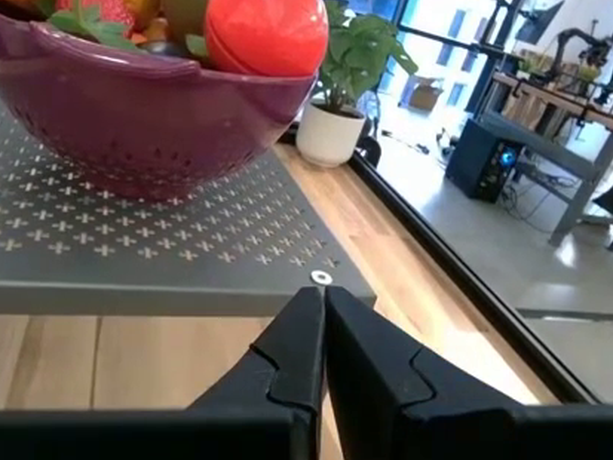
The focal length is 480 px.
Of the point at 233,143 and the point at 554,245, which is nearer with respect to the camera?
the point at 233,143

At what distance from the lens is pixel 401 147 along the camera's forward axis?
181.55 inches

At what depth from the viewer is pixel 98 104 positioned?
0.495 feet

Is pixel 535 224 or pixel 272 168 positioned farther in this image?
pixel 535 224

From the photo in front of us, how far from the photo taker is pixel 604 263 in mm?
3335

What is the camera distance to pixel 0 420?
34mm

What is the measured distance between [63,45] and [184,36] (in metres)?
0.10

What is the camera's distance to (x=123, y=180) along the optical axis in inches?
7.49

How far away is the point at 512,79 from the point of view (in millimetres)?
3905

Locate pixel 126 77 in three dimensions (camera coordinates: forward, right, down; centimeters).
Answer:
(14.5, -5.5, -4.6)

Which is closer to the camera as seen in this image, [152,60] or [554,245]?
[152,60]

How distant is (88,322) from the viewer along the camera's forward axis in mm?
327

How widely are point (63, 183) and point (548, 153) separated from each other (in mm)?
3817

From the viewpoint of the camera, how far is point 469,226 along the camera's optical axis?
3.28 meters

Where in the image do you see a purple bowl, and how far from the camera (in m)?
[143,115], 0.156 m

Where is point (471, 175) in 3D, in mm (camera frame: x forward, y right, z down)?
(3776, 1266, -418)

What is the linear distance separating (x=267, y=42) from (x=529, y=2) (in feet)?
16.19

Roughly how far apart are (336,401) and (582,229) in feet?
13.78
